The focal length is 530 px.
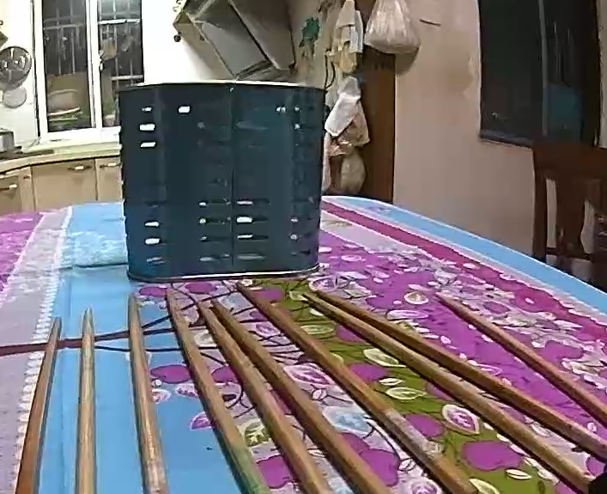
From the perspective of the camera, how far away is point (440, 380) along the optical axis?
0.233 m

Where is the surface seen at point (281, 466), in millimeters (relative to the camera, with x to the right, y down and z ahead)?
(-6, 73, 166)

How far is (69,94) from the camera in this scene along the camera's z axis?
3.384 m

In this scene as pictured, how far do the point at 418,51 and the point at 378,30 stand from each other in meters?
0.178

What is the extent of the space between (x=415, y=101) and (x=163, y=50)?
2389 mm

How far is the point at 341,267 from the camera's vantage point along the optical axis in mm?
425

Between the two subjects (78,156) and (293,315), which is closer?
(293,315)

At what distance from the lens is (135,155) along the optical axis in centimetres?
34.9

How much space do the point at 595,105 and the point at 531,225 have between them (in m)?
0.775

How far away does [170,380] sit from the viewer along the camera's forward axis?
0.220 meters

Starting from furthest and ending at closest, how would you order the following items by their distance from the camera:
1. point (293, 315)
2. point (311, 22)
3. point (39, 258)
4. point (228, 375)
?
point (311, 22), point (39, 258), point (293, 315), point (228, 375)

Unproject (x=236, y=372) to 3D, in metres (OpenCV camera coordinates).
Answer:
(-0.030, 0.056, 0.229)

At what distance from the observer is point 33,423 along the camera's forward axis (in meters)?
0.173

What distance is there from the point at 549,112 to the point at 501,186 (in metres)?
0.495

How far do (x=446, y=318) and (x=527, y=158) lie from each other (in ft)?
6.020

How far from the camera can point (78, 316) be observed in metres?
0.291

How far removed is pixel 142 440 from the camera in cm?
16.8

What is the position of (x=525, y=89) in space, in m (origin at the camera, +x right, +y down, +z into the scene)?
(0.899, -0.677, 1.946)

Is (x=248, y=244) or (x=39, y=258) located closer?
(x=248, y=244)

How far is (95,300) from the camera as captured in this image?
32.3cm

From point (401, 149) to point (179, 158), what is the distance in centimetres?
143.3

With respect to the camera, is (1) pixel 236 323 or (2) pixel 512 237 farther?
(2) pixel 512 237

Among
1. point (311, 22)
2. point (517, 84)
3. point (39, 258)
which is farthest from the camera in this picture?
point (311, 22)
